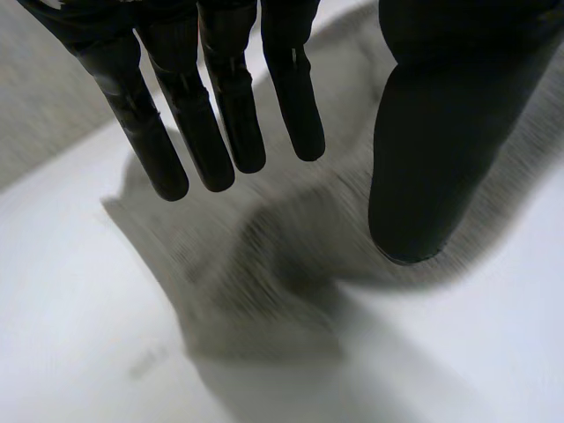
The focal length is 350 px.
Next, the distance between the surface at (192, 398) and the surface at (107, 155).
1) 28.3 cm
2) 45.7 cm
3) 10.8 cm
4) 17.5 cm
2

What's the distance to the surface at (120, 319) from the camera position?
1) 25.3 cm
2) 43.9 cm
1

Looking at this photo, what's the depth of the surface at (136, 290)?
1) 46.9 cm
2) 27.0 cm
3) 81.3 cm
2

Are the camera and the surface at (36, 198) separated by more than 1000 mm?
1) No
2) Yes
1

